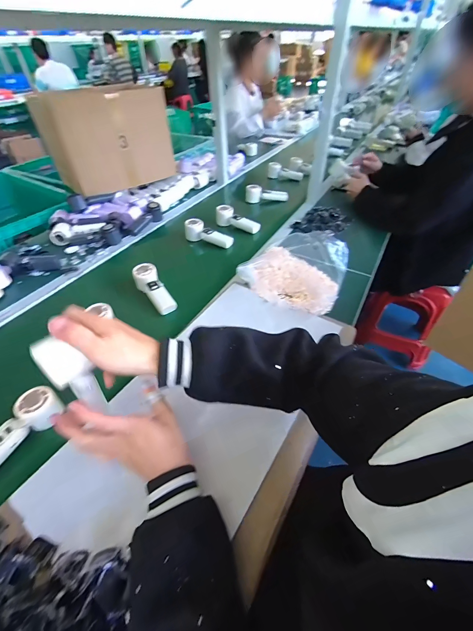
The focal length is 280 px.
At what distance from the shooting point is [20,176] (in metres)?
1.274

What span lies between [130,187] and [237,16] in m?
0.974

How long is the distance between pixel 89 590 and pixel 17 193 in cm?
161.5

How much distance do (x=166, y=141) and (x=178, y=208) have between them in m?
0.271

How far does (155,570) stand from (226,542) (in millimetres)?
80

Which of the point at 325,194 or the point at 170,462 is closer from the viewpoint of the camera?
the point at 170,462

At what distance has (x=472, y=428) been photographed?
16.4cm

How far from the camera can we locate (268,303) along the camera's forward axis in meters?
0.673

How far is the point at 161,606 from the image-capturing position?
0.273 meters

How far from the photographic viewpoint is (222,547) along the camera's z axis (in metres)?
0.311

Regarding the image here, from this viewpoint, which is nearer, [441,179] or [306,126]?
[441,179]

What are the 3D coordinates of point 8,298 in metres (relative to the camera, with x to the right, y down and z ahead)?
(-0.634, -0.049, 0.768)

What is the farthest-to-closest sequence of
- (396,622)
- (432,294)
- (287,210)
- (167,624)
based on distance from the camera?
(287,210) > (432,294) > (167,624) > (396,622)

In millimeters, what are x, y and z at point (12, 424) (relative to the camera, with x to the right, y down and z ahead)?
(-370, 180, 455)

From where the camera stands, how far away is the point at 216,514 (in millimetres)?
337

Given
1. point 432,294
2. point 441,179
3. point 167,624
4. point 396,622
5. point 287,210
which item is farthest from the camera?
point 287,210

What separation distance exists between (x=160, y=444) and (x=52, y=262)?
0.730 m

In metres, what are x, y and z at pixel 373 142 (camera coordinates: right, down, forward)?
(0.848, -1.075, 1.710)

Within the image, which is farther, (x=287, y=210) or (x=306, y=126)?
(x=306, y=126)

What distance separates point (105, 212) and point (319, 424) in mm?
1054

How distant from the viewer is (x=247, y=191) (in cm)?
113.7

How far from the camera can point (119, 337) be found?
1.045 ft

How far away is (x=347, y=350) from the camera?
357mm
